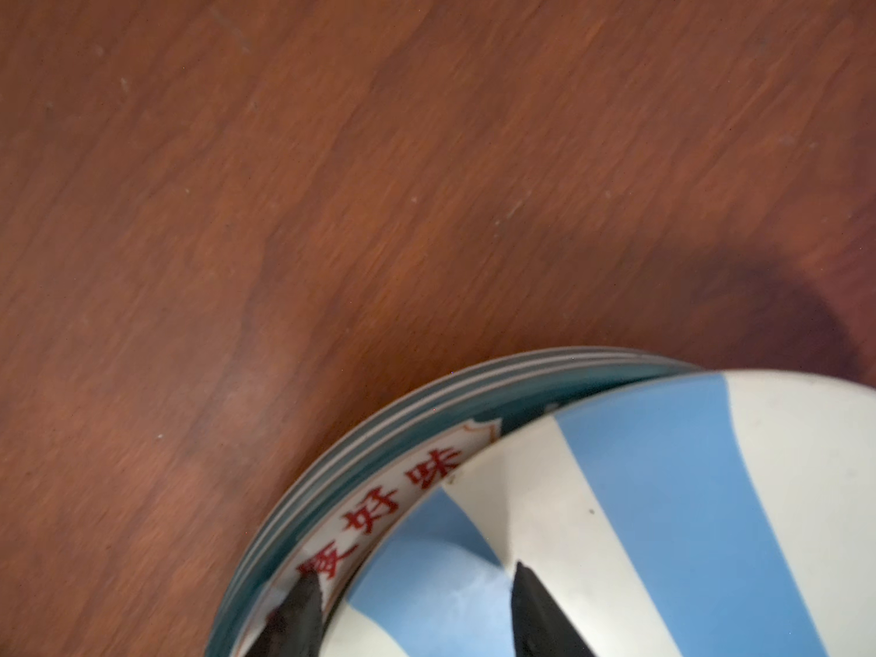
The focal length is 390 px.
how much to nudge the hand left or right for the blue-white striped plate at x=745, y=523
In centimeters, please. Right: 8.1 centimeters
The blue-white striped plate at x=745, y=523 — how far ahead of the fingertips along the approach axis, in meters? 0.007 meters
